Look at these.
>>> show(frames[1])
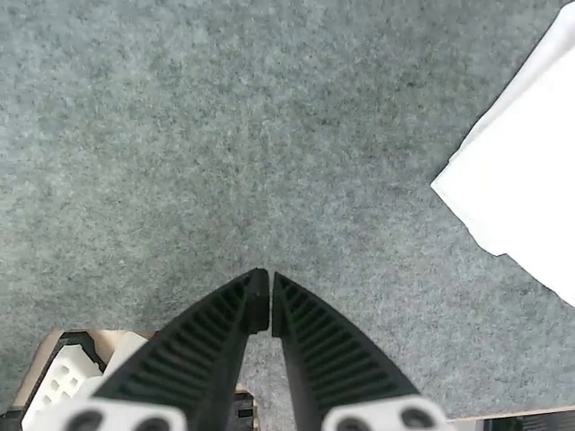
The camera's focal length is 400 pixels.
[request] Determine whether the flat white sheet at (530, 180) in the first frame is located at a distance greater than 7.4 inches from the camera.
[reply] yep
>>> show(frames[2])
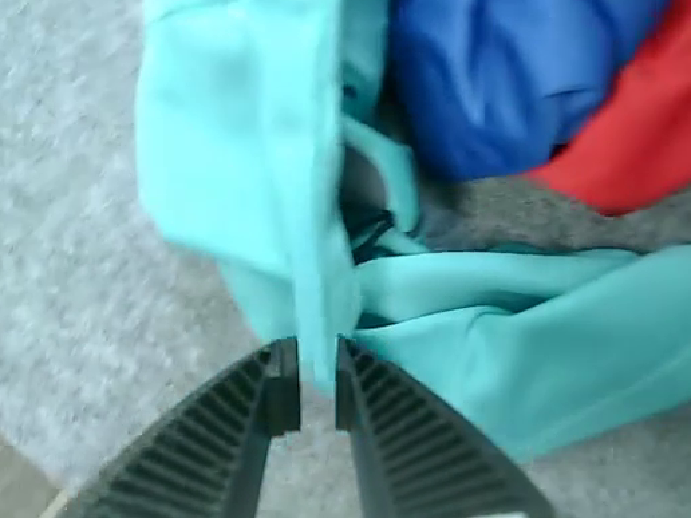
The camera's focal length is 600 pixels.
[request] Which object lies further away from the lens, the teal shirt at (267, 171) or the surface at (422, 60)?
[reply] It would be the surface at (422, 60).
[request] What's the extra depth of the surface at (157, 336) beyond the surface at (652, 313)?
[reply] Roughly 2.7 inches farther from the camera.
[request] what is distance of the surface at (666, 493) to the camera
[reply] Around 8.4 inches.
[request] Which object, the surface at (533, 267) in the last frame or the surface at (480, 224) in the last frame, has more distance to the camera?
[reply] The surface at (480, 224) in the last frame is further.
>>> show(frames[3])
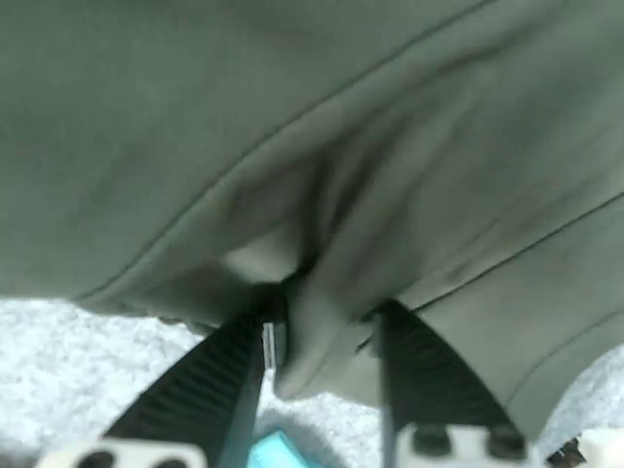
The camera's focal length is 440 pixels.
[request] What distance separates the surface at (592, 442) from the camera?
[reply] About 8.0 inches from the camera.
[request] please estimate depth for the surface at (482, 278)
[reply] It's about 5.2 inches away.
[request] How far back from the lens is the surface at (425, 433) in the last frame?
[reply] Depth: 3.1 inches.
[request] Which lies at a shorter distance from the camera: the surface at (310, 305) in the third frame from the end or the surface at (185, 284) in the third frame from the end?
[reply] The surface at (310, 305) in the third frame from the end is in front.
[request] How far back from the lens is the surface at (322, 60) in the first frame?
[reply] 8.8 inches or so.
